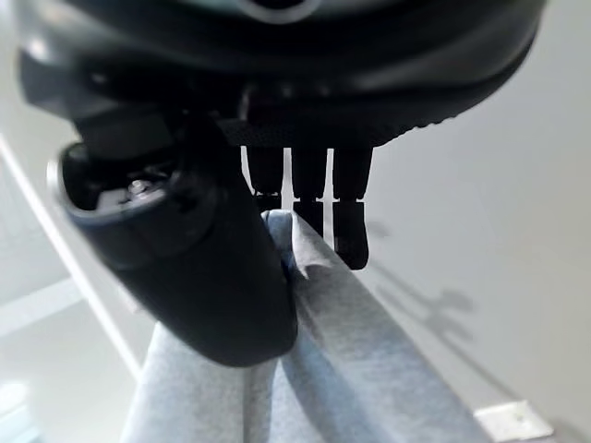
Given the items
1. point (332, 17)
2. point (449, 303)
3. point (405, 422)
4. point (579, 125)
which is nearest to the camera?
point (332, 17)

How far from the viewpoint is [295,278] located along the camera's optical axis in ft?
0.290

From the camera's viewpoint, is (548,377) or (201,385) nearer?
(201,385)

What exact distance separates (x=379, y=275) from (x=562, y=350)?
0.943 feet

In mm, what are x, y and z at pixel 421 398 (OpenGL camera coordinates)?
(31, -41, -68)

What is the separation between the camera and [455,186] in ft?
1.457

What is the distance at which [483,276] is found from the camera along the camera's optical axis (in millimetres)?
449

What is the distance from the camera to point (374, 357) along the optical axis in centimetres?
7.3

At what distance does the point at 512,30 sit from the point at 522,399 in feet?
2.009

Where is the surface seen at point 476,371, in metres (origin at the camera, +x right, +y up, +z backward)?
(0.321, -0.249, -0.494)

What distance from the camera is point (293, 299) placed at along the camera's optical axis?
0.281ft

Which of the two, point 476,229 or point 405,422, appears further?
point 476,229

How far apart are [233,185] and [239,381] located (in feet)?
0.193

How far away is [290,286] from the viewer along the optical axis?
3.40 inches

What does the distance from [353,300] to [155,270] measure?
54mm

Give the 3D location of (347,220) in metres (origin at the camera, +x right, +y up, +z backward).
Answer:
(0.027, 0.005, -0.140)

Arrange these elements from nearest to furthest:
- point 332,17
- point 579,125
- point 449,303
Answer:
point 332,17 < point 579,125 < point 449,303

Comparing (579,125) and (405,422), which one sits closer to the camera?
(405,422)

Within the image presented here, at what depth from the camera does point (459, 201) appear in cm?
44.6

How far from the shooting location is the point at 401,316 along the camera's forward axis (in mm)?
551

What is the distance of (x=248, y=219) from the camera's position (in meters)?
0.066

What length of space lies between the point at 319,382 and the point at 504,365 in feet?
1.784

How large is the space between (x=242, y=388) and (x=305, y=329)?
0.98 inches
